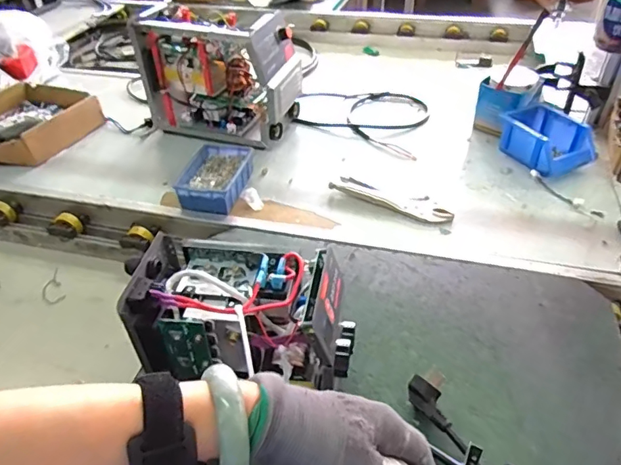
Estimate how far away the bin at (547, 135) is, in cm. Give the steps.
Endpoints: (503, 114), (593, 161)
Physical span ≈ 18.9 cm
Apparent span = √((593 - 503)² + (161 - 114)²) = 102 px
Focal length ≈ 490 px
Depth = focal length · physical span / apparent span = 490 · 18.9 / 102 = 90.8 cm
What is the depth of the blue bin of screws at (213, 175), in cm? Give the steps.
Endpoints: (177, 180), (249, 180)
Physical span ≈ 12.8 cm
Apparent span = 249 - 177 = 72 px
Depth = focal length · physical span / apparent span = 490 · 12.8 / 72 = 87.1 cm
